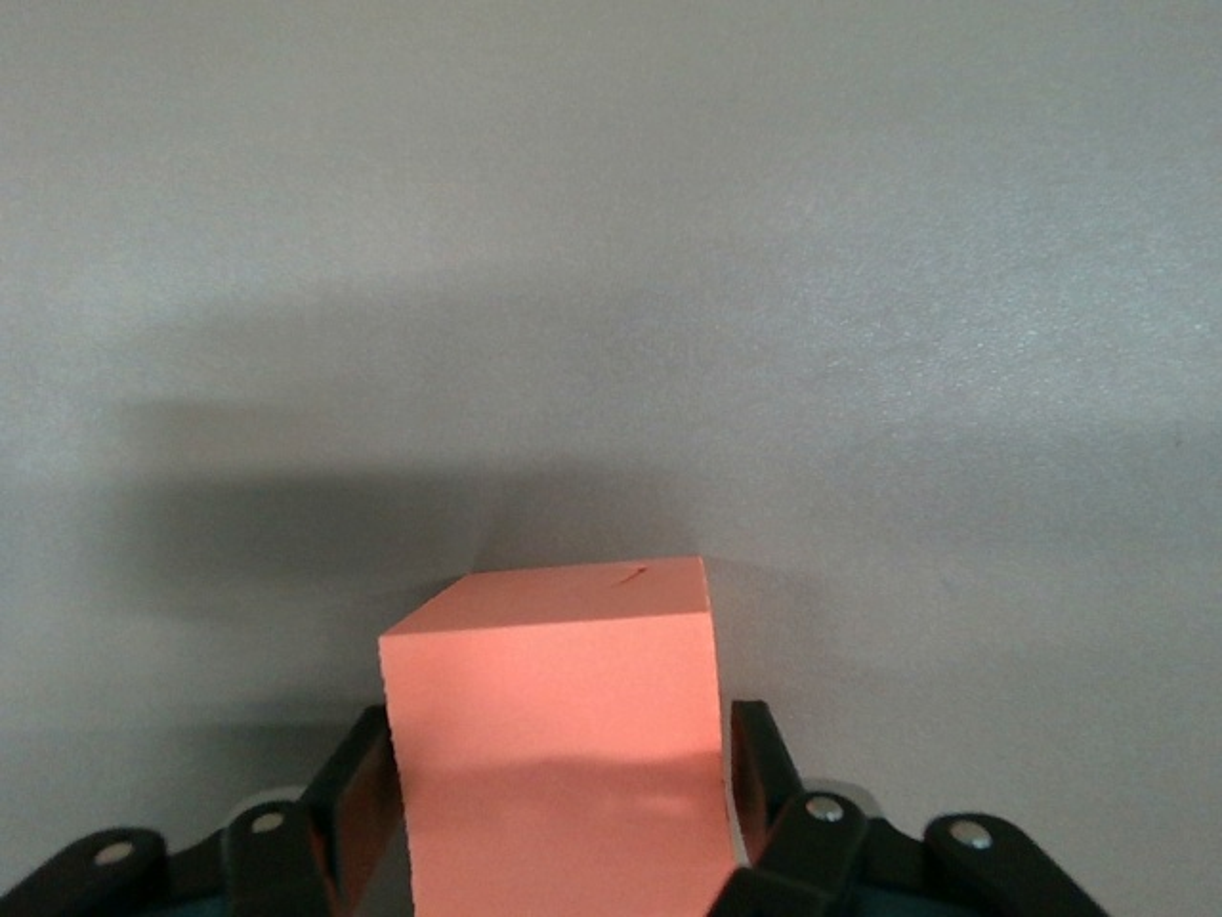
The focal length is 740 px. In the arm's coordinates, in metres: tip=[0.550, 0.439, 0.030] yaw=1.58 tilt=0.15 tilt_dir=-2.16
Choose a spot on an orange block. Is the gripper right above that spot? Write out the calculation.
Orange block: pixel (554, 747)
Where the gripper would land: (566, 730)
Offset right in the picture ~ 0.003 m
Offset up in the picture ~ 0.008 m (as if seen from straight overhead; perspective puts the point's pixel below the landing spot)
Picture right, in the arm's axes = (cos(yaw), sin(yaw)) = (cos(1.58), sin(1.58)) = (-0.009, 1.000)
Picture up, in the arm's axes = (-sin(yaw), cos(yaw)) = (-1.000, -0.009)
Move = offset right * picture right + offset up * picture up = 0.003 * (-0.009, 1.000) + 0.008 * (-1.000, -0.009) = (-0.008, 0.003) m
Goal = tip + move = (0.550, 0.439) + (-0.008, 0.003) = (0.542, 0.442) m
Distance to move = sqrt((-0.008)**2 + 0.003**2) = 0.009 m
Lined up (within 0.02 m)? 0.009 < 0.02, so yes
